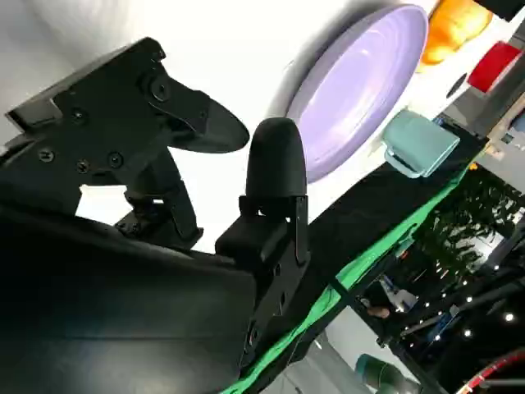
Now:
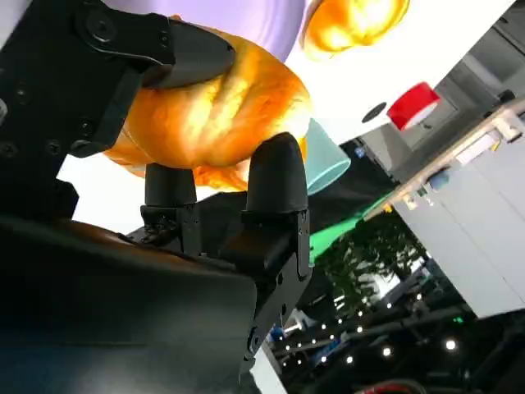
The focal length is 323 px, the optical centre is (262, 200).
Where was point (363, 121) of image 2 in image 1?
[448, 96]
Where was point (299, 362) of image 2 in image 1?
[411, 345]
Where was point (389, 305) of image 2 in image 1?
[496, 267]
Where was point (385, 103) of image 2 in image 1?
[465, 74]
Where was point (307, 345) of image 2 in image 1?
[414, 326]
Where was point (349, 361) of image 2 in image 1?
[467, 335]
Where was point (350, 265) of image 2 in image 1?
[443, 234]
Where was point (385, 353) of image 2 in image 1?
[508, 318]
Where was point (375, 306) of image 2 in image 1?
[480, 271]
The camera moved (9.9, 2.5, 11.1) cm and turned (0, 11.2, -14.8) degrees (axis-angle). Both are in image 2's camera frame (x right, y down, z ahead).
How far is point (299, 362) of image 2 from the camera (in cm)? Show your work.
In image 1: (411, 345)
Lens distortion: small
Corrected for the turn = (411, 345) rotated by (0, -11.2, 14.8) degrees = (302, 361)
Disparity in x = 302 - 299 = 3 px, too small to triangulate
Depth ≈ 435.4 cm
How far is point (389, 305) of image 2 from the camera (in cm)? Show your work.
In image 1: (496, 267)
Lens distortion: small
Corrected for the turn = (496, 267) rotated by (0, -11.2, 14.8) degrees = (390, 304)
Disparity in x = 390 - 389 = 1 px, too small to triangulate
Depth ≈ 412.8 cm
